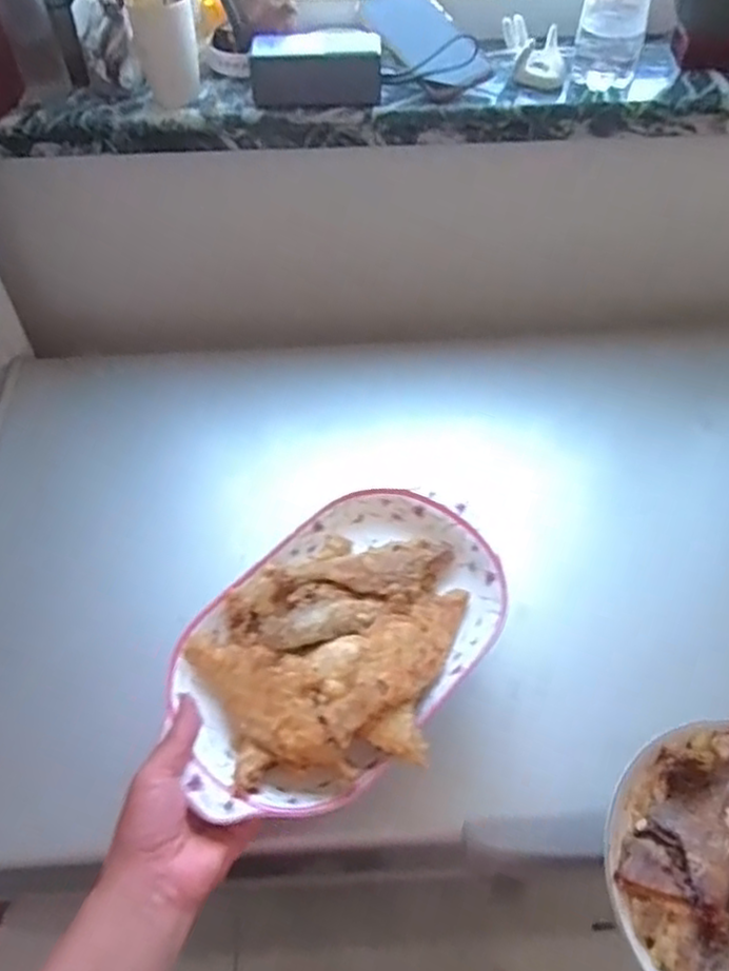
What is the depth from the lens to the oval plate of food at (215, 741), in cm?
54.4
